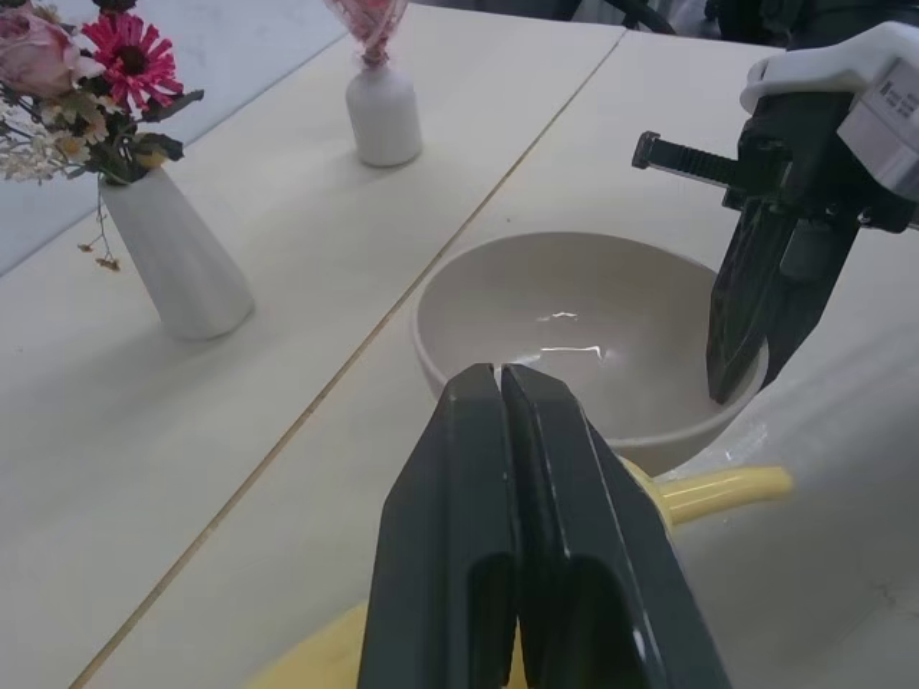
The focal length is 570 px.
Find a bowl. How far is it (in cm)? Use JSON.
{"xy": [605, 312], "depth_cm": 26.1}
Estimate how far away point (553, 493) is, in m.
0.062
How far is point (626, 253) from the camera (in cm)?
25.2
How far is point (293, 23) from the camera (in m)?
0.691
